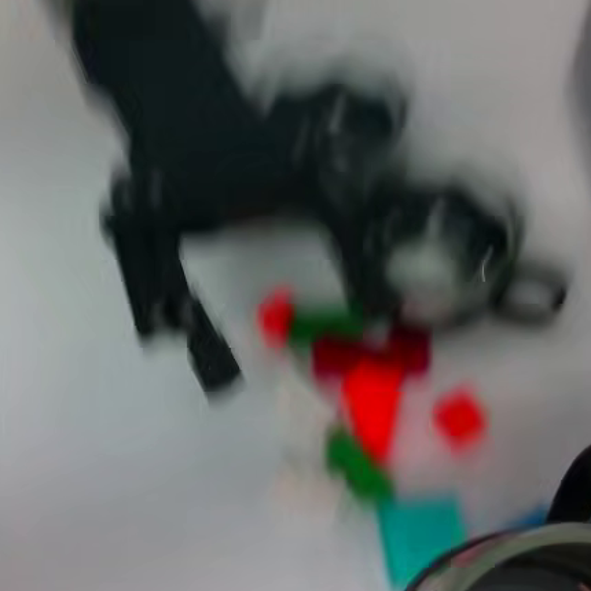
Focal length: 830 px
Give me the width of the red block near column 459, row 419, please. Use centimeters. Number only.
1.8

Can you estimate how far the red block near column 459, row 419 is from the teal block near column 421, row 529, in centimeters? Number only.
4.8

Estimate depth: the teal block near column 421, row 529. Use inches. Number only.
12.8

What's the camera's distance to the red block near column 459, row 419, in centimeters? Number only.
34.3

